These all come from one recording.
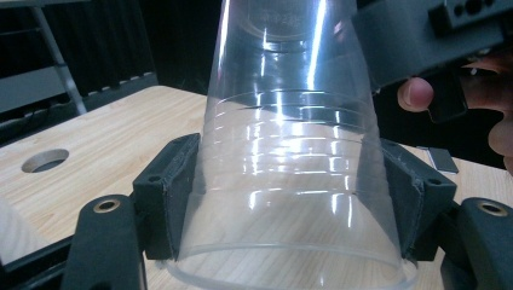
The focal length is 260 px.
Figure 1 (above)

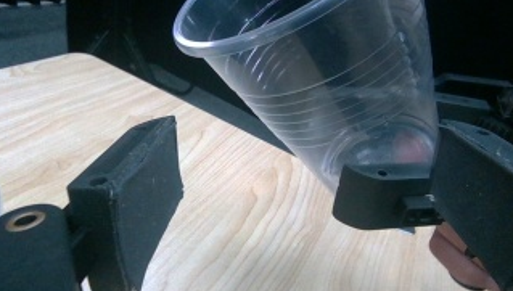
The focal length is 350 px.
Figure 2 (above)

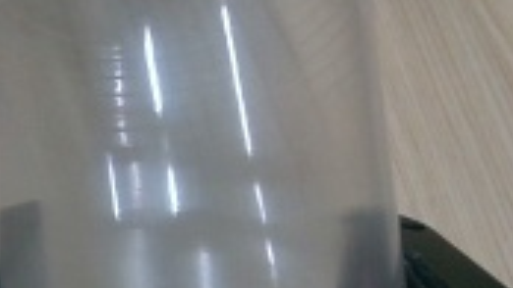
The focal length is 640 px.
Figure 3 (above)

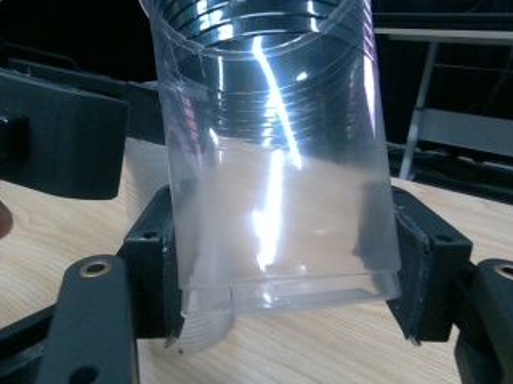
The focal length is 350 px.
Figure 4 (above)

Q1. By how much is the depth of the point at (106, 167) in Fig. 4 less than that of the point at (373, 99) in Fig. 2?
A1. 39 mm

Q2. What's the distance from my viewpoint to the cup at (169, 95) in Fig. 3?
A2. 75 mm

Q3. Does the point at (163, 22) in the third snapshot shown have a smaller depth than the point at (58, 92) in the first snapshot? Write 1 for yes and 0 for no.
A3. 1

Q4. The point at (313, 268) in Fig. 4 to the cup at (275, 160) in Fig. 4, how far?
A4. 25 mm

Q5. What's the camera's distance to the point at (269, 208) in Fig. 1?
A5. 66 mm

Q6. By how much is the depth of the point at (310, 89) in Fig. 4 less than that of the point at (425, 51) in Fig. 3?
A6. 178 mm

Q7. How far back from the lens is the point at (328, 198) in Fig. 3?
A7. 80 mm

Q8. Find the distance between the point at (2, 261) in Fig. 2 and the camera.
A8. 62 mm

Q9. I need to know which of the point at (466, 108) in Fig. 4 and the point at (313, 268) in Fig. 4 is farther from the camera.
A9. The point at (466, 108) in Fig. 4

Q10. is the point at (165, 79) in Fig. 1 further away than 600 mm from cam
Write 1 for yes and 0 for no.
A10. 1

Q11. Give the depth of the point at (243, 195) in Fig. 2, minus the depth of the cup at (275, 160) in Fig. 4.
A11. 282 mm

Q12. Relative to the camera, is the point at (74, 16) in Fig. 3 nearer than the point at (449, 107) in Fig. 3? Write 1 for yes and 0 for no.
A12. 1

